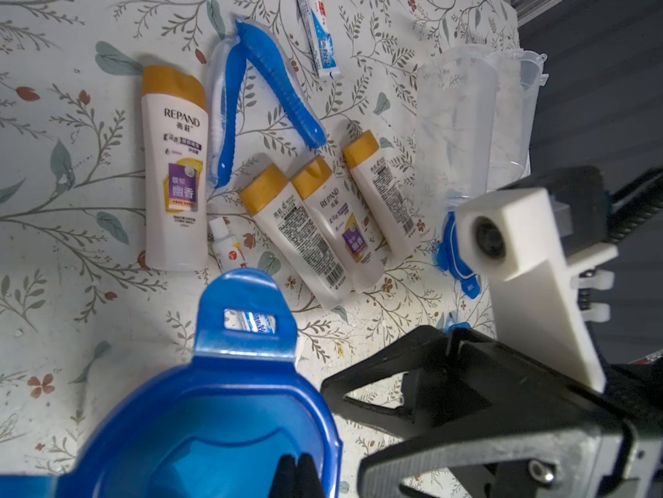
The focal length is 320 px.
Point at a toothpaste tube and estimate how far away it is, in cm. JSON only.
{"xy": [320, 22], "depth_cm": 28.2}
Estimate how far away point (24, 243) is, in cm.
17.7
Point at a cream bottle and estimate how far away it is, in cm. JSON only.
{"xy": [173, 100], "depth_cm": 19.9}
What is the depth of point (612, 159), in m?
0.518
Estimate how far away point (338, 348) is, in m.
0.303
